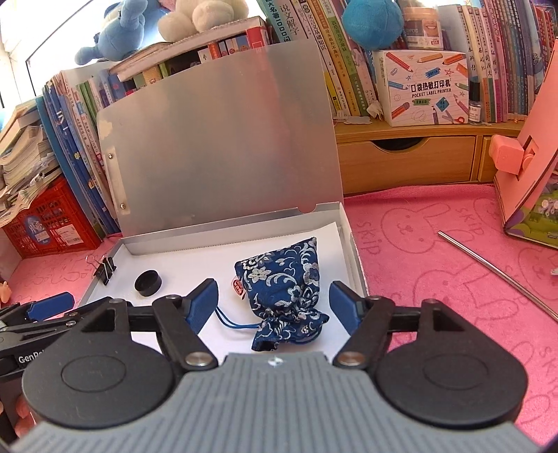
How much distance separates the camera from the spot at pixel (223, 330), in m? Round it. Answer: 0.21 m
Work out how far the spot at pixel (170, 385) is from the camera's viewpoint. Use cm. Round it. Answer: 4 cm
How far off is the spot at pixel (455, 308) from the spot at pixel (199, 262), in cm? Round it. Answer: 27 cm
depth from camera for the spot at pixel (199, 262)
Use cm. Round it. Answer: 29 cm
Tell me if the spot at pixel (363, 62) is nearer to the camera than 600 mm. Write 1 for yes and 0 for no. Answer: 1
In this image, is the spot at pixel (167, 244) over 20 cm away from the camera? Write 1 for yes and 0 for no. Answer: 1
